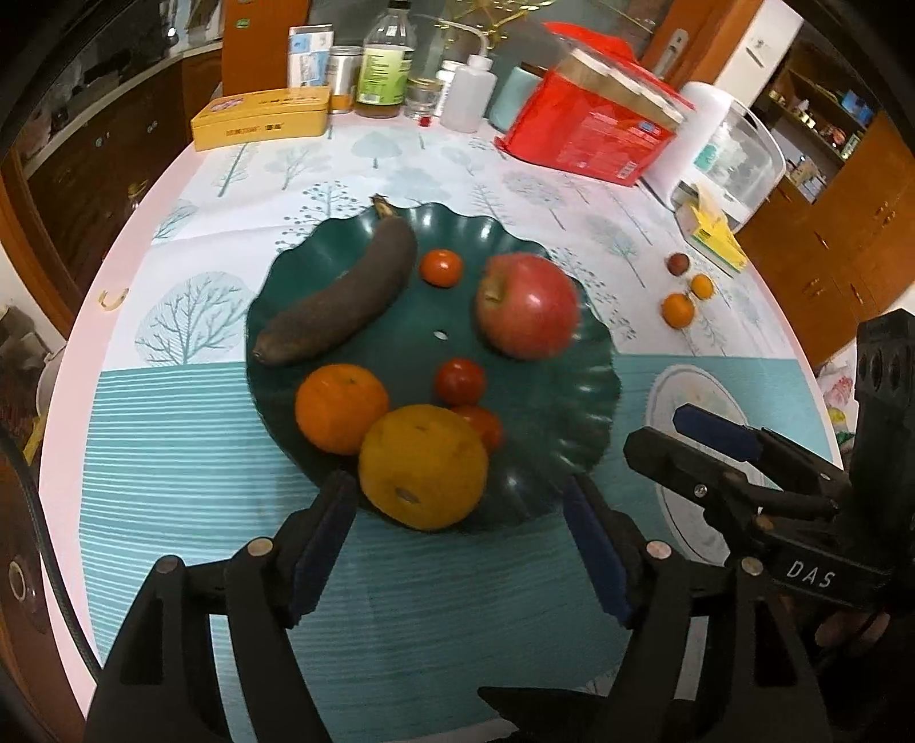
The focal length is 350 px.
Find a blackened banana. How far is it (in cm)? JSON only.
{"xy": [342, 298], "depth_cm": 18.7}
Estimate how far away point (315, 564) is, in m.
0.08
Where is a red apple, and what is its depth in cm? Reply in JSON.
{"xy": [528, 305], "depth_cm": 18.9}
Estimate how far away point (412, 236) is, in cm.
23.2
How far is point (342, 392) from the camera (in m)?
0.15
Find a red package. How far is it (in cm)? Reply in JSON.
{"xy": [595, 136], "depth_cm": 37.3}
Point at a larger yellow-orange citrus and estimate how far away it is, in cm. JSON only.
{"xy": [423, 466], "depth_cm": 12.8}
